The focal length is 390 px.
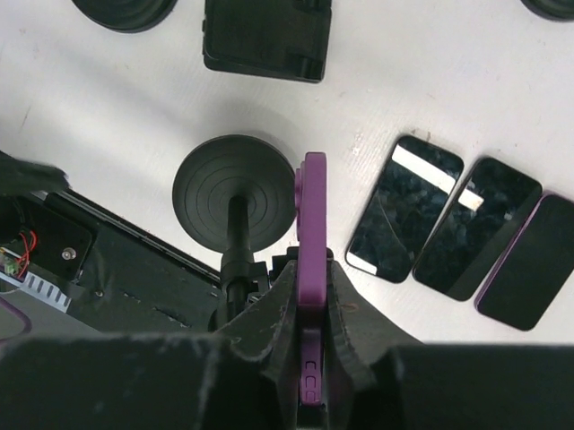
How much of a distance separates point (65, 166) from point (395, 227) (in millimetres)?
355

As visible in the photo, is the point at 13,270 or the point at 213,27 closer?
the point at 213,27

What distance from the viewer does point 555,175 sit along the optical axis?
363 mm

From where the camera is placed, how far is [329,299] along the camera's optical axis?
0.336 ft

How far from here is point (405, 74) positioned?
1.178 feet

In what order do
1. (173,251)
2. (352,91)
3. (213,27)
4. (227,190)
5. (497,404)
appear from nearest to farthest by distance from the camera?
(497,404) → (213,27) → (227,190) → (352,91) → (173,251)

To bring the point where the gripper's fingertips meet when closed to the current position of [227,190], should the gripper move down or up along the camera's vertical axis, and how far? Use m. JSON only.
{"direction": "up", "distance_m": 0.040}

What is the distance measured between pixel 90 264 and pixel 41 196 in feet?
0.294

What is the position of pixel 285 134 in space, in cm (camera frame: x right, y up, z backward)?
(0.0, 8.0, -38.8)

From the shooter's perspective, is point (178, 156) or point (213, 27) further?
point (178, 156)

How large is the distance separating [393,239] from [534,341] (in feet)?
0.670

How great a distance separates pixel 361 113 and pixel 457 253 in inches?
6.90

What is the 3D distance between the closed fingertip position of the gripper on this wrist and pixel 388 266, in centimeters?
27.6

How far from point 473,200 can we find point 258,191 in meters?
0.212

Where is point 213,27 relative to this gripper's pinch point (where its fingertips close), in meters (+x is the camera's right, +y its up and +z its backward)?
(-0.058, 0.142, -0.109)

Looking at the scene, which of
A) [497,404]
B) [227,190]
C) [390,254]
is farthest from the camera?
[390,254]

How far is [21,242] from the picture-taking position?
44.9 cm

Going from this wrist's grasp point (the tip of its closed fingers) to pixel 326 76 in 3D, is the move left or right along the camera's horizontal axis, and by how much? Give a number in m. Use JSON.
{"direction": "right", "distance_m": 0.028}

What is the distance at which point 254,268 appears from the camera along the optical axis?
231mm

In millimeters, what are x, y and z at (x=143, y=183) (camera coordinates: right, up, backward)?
(-151, 34, -422)

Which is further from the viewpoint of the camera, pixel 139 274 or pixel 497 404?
pixel 139 274

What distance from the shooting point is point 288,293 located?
10.7 centimetres

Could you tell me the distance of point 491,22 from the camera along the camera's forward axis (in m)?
0.338

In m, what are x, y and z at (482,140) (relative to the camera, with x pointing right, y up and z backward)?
(0.192, 0.073, -0.364)

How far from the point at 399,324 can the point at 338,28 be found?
1.034ft

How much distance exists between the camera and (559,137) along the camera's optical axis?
0.354 meters

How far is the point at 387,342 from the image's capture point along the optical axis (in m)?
0.074
